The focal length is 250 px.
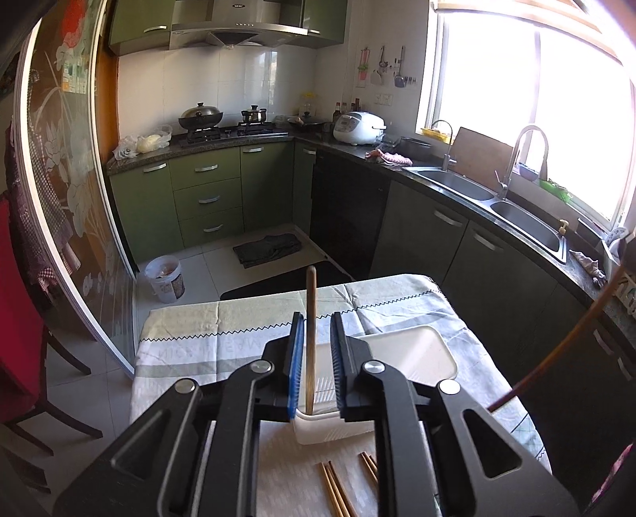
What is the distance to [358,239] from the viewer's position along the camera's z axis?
4.361 ft

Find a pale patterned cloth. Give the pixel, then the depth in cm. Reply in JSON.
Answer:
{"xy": [191, 338], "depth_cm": 35.2}

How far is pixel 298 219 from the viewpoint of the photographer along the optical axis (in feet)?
6.186

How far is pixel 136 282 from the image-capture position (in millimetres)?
1342

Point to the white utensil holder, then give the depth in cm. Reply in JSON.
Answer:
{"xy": [413, 354], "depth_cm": 21.2}

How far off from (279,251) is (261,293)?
0.419m

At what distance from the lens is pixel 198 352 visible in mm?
334

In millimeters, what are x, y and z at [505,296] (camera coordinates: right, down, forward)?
(669, 127, 670)

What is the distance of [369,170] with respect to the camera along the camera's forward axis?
1.092m

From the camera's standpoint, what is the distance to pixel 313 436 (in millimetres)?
199

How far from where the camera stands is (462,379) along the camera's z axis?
317mm

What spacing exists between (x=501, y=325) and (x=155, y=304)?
176.1 centimetres

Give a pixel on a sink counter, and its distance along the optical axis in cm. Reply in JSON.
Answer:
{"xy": [497, 203], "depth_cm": 84.5}

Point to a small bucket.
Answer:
(165,273)

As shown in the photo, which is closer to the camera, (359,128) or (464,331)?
(464,331)

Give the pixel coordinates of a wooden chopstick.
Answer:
(311, 342)

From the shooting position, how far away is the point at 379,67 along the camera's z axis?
52.55 inches

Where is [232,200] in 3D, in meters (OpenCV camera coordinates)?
(-0.575, -0.415, 1.592)

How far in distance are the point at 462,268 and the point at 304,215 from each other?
1.218 metres

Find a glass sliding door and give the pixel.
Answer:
(64, 179)

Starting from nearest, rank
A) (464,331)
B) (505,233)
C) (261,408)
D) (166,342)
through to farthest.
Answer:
(261,408), (166,342), (464,331), (505,233)

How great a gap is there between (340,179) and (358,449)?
1.259m

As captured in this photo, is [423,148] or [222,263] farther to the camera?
[222,263]
